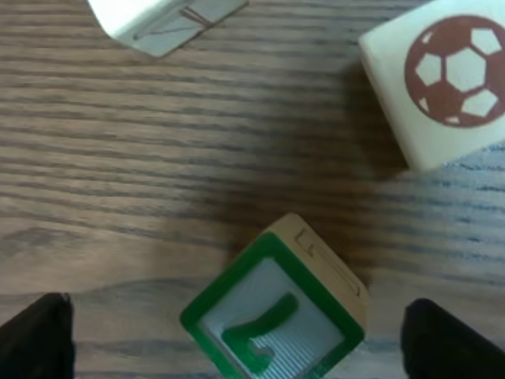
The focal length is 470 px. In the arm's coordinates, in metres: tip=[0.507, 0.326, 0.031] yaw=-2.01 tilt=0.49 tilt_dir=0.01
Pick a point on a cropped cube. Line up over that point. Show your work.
Cropped cube: pixel (274, 319)
Spot straight below the gripper: (255, 315)
Error right in the image ≈ 0.005 m
Error up in the image ≈ -0.001 m
Image right, in the arm's axes = (cos(yaw), sin(yaw)) = (cos(-2.01), sin(-2.01)) = (-0.425, -0.905)
Image up, in the arm's axes = (-sin(yaw), cos(yaw)) = (0.905, -0.425)
Move = error right * image right + error up * image up = 0.005 * (-0.425, -0.905) + (-0.001) * (0.905, -0.425) = (-0.003, -0.004) m
Goal = tip + move = (0.507, 0.326) + (-0.003, -0.004) = (0.504, 0.322) m
Length of the move = sqrt((-0.003)^2 + (-0.004)^2) = 0.005 m
Lined up to begin with (within 0.02 m)? 0.005 < 0.02, so yes
